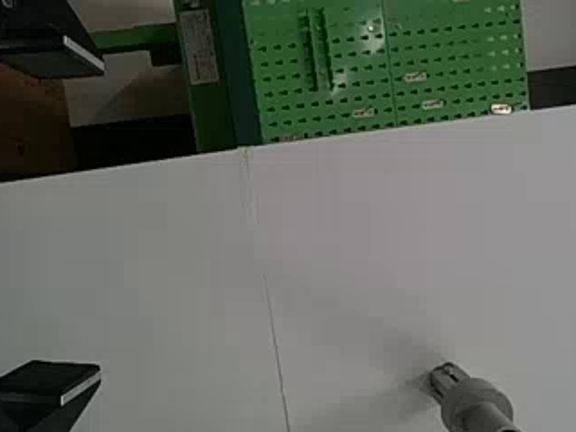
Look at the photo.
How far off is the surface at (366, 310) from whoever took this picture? 45.1 cm
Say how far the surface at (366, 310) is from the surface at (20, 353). 38.9 cm
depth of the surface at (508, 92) 92.0 cm
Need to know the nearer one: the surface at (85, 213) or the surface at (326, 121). the surface at (85, 213)
